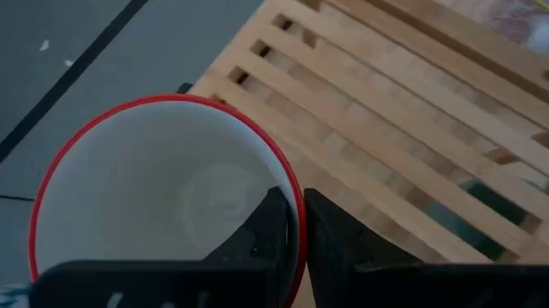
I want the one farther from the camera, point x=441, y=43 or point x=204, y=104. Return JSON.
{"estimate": "point x=441, y=43"}

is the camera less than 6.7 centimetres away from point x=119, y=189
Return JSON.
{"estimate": false}

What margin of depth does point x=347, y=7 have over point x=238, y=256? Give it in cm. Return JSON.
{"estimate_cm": 16.7}

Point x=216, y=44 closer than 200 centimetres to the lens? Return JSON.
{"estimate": true}

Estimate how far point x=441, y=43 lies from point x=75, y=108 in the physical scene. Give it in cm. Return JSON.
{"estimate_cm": 144.3}

